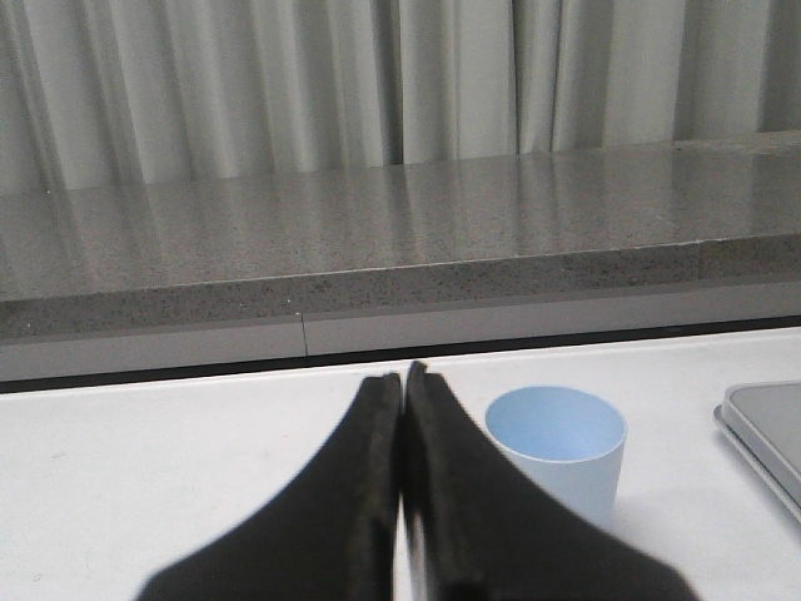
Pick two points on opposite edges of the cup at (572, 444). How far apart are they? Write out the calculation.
Actual span ≈ 7.6 cm
Edge pixels: (505, 393), (618, 478)
Apparent span = √((618 − 505)² + (478 − 393)²) = 141 px
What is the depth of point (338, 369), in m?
0.583
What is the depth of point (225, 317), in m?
0.574
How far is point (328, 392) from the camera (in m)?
0.544
